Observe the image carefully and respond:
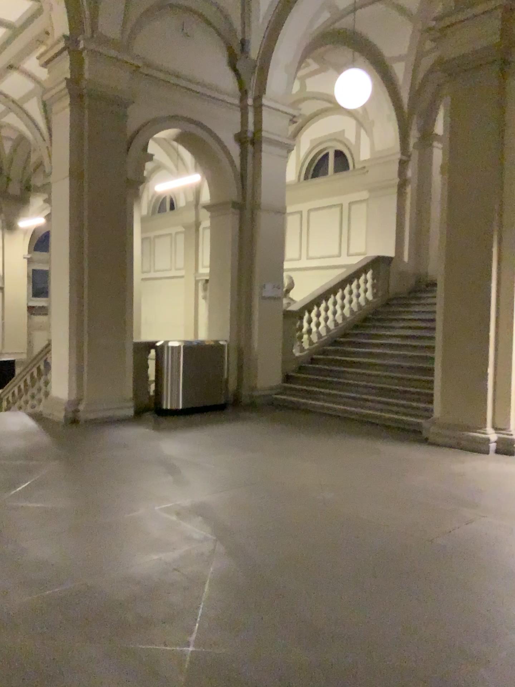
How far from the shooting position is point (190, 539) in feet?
11.5

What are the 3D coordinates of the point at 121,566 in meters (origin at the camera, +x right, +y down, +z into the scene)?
(-0.74, 1.25, 3.11)

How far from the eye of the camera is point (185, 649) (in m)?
2.36

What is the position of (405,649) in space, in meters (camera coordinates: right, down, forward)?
(0.62, 1.31, 2.40)

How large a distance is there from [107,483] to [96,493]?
27cm

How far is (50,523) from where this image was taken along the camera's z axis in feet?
12.2

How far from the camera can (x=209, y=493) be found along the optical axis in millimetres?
4367

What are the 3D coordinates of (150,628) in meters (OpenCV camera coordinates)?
(-0.47, 1.28, 2.51)

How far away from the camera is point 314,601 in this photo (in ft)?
9.06

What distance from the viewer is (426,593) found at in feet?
9.43

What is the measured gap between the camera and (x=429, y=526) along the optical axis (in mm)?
3789

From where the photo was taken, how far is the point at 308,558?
326 cm

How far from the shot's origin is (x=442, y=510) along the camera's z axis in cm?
410

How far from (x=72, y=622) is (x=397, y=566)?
1.72 m
